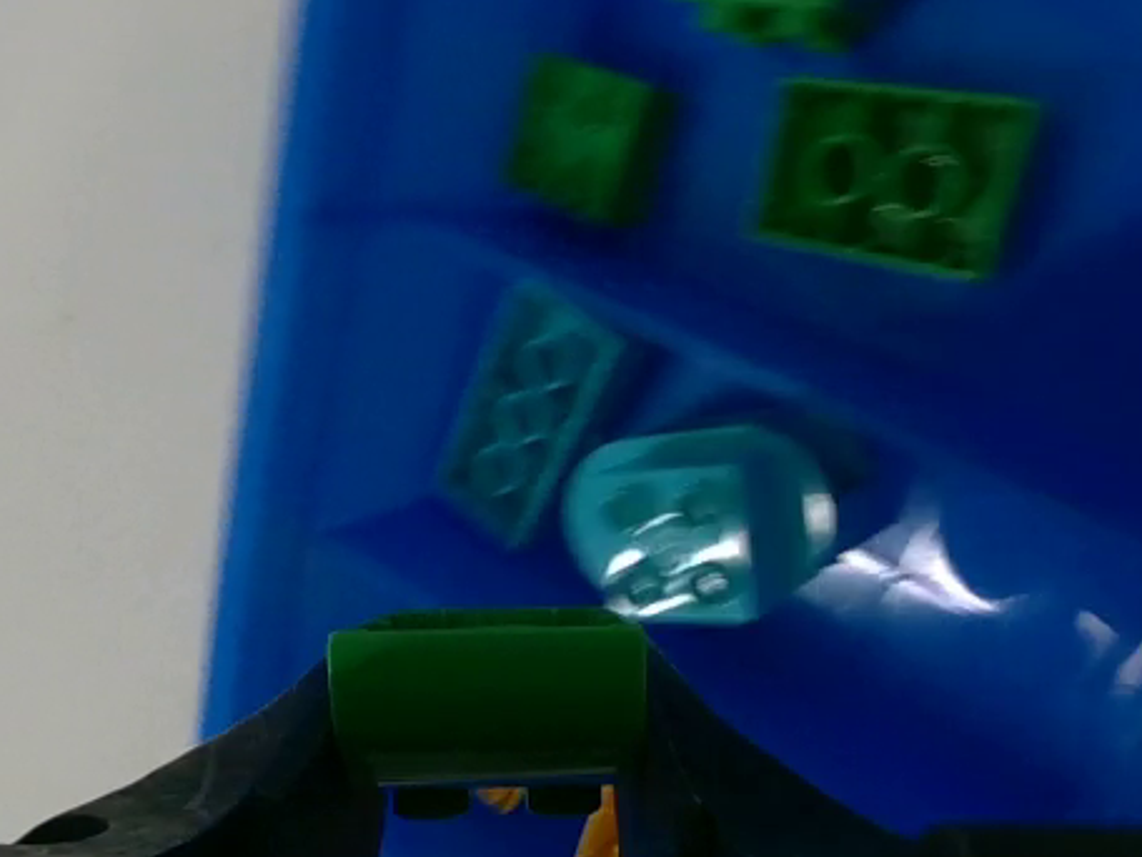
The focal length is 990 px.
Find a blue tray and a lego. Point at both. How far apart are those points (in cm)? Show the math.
Blue tray: at (1073, 627), depth ≈ 20.5 cm
Lego: at (895, 176), depth ≈ 18.6 cm
Difference in the image plane ≈ 9.8 cm
Depth difference = 20.5 − 18.6 = 1.9 cm
Straight-line distance = √(difference in the image plane² + depth difference²) = √(9.8² + 1.9²) = 10.0 cm
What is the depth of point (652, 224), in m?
0.24
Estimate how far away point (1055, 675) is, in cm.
21.0
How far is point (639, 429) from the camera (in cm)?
24.6
